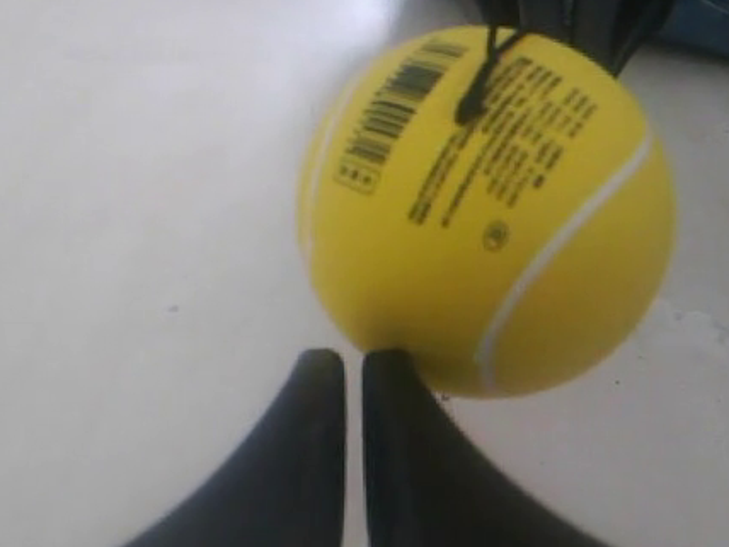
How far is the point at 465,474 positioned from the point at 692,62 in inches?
21.27

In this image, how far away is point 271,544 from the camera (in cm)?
6.6

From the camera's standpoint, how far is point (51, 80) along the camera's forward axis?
549mm

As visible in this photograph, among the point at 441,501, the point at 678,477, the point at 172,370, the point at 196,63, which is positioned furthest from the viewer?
the point at 196,63

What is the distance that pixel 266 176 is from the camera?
0.46 meters

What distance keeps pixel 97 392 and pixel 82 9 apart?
1.371 ft

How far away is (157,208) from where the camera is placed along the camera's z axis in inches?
17.02

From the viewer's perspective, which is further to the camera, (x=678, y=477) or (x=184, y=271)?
(x=184, y=271)

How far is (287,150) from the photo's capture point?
47.6 cm

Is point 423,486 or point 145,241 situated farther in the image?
point 145,241

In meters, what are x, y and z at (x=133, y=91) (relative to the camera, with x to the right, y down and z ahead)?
(-0.149, -0.118, 0.536)

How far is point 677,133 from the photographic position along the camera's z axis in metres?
0.48

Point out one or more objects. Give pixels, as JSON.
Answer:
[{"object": "barcode", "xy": [387, 125]}]

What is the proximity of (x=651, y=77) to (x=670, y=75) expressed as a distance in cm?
1.2

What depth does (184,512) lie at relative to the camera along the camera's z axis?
0.235 ft

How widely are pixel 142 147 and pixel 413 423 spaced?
0.42m

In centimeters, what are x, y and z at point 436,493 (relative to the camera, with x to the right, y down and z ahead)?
(0.6, 1.9, 7.5)

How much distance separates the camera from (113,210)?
43.1cm
